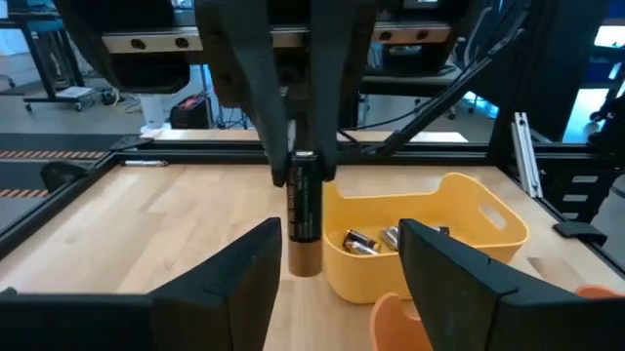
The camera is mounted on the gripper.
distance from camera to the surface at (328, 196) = 391 millimetres
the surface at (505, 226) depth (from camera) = 345 millimetres
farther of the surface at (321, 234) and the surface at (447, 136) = the surface at (447, 136)
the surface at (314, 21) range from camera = 133 millimetres
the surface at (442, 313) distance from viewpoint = 78 millimetres
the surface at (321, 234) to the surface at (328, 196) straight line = 268 millimetres
